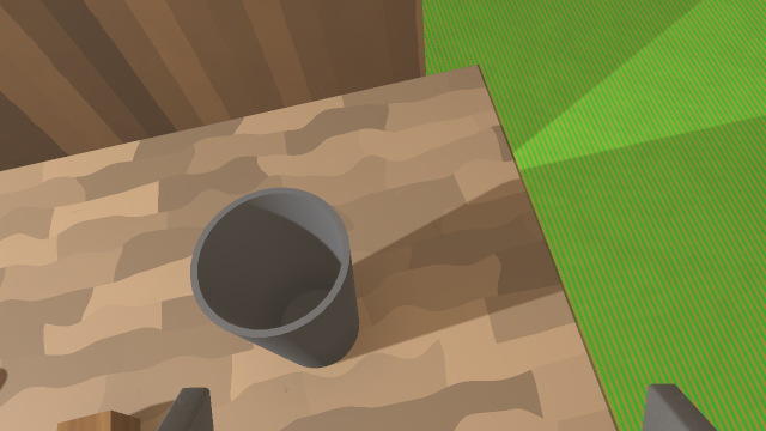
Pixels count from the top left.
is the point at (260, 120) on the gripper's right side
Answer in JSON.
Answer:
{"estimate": false}
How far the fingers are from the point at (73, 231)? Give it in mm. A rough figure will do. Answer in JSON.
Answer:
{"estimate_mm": 312}
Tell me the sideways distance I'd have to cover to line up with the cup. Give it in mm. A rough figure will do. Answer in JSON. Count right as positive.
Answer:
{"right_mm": -65}
